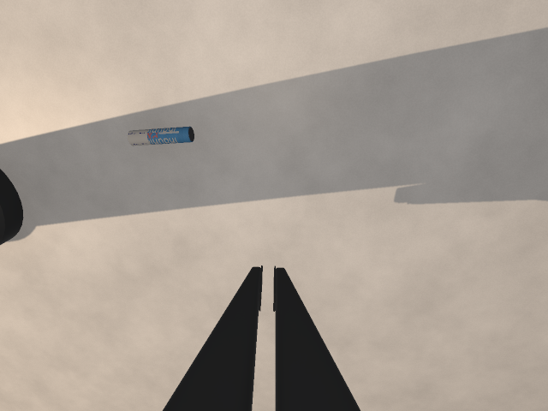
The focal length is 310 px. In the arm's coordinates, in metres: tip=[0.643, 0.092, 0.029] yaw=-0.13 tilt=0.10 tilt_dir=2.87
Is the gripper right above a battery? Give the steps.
Battery: pixel (161, 136)
Where the gripper would land: (281, 210)
Error right in the picture ≈ -0.083 m
Error up in the picture ≈ 0.053 m
Picture right, in the arm's axes = (cos(yaw), sin(yaw)) = (cos(-0.13), sin(-0.13)) = (0.992, -0.130)
Picture up, in the arm's axes = (-sin(yaw), cos(yaw)) = (0.130, 0.992)
Move = error right × picture right + error up × picture up = -0.083 × (0.992, -0.130) + 0.053 × (0.130, 0.992) = (-0.075, 0.063) m
Target = tip + move = (0.643, 0.092) + (-0.075, 0.063) = (0.568, 0.155) m
Length of the move = √((-0.075)² + 0.063²) = 0.098 m
Lined up (within 0.02 m)? 0.098 ≥ 0.02, so no
